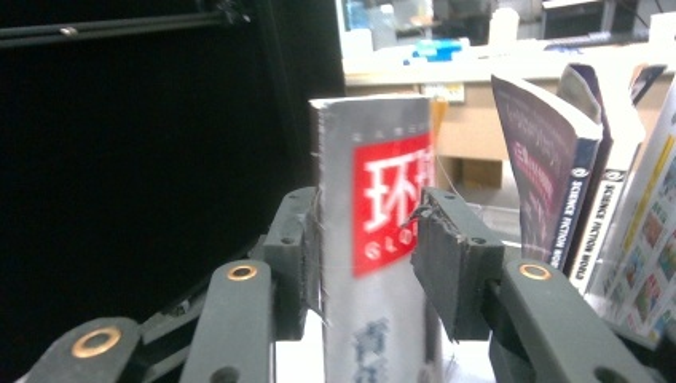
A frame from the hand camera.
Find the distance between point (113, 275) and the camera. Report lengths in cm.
The camera is 115.9 centimeters from point (113, 275).

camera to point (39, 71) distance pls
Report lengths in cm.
I'd estimate 90.2 centimeters.

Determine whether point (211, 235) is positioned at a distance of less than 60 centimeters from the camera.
No

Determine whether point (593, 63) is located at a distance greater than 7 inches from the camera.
Yes

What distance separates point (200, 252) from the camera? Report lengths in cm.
That's 142.6 centimeters.

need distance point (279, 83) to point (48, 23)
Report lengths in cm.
74.8 centimeters

